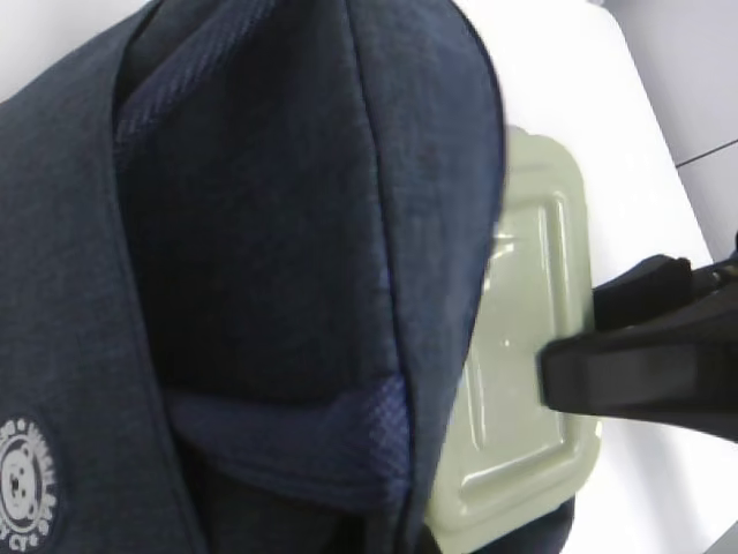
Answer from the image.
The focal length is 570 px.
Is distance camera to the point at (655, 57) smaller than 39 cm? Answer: Nope
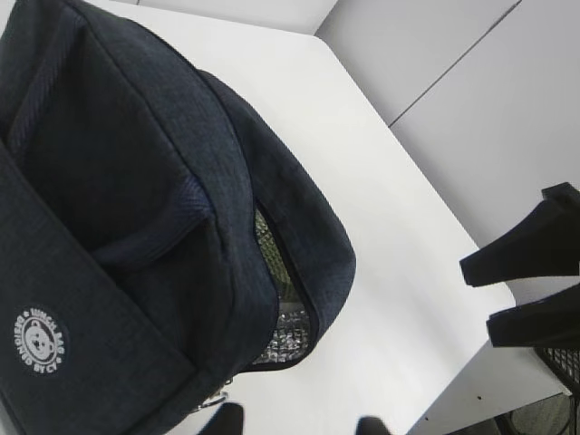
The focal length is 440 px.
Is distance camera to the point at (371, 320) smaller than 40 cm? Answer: Nope
